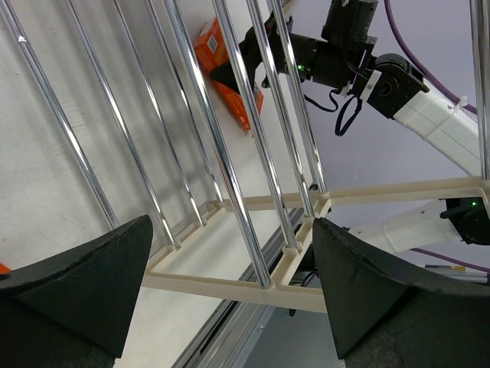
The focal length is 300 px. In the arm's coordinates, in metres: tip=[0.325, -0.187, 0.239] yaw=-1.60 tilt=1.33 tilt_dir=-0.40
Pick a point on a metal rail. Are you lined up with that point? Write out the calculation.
Metal rail: at (16, 28)
Where the gripper would land, going straight down: (38, 237)
Gap right in the picture ≈ -0.055 m
Gap up in the picture ≈ 0.175 m
Picture right, in the arm's axes = (cos(yaw), sin(yaw)) = (cos(-1.60), sin(-1.60)) = (-0.029, -1.000)
Picture up, in the arm's axes = (-sin(yaw), cos(yaw)) = (1.000, -0.029)
Move = gap right * picture right + gap up * picture up = -0.055 * (-0.029, -1.000) + 0.175 * (1.000, -0.029) = (0.177, 0.050) m
Goal = tip + move = (0.325, -0.187) + (0.177, 0.050) = (0.502, -0.137) m
Distance to move = sqrt(0.177^2 + 0.050^2) = 0.184 m
Lined up (within 0.02 m)? 0.184 >= 0.02, so no
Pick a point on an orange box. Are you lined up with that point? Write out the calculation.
Orange box: at (210, 47)
Where the gripper would land, going straight down: (38, 237)
Gap right in the picture ≈ 0.174 m
Gap up in the picture ≈ 0.303 m
Picture right, in the arm's axes = (cos(yaw), sin(yaw)) = (cos(-1.60), sin(-1.60)) = (-0.029, -1.000)
Picture up, in the arm's axes = (-sin(yaw), cos(yaw)) = (1.000, -0.029)
Move = gap right * picture right + gap up * picture up = 0.174 * (-0.029, -1.000) + 0.303 * (1.000, -0.029) = (0.298, -0.183) m
Goal = tip + move = (0.325, -0.187) + (0.298, -0.183) = (0.623, -0.370) m
Distance to move = sqrt(0.298^2 + (-0.183)^2) = 0.350 m
Lined up (within 0.02 m)? 0.350 >= 0.02, so no
